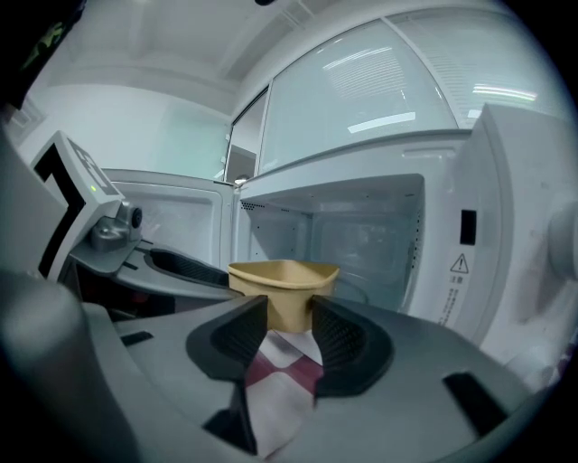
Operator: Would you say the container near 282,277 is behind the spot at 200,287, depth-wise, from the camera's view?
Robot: yes
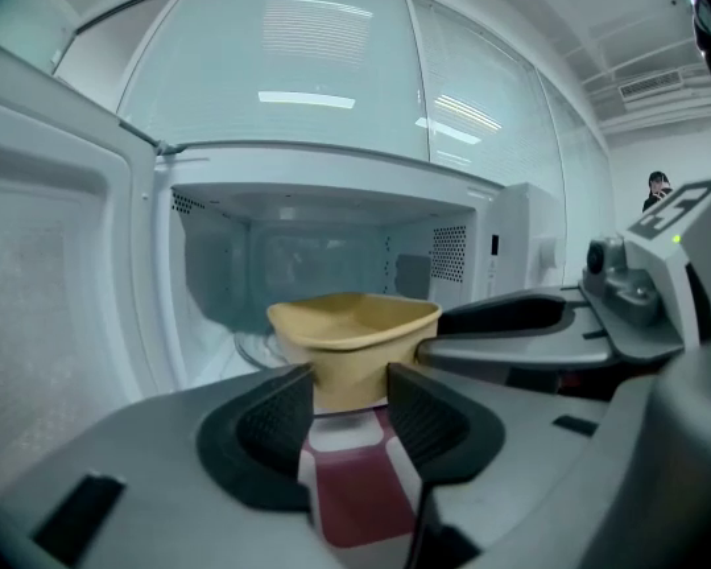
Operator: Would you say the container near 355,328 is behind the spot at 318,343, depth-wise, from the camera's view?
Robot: yes
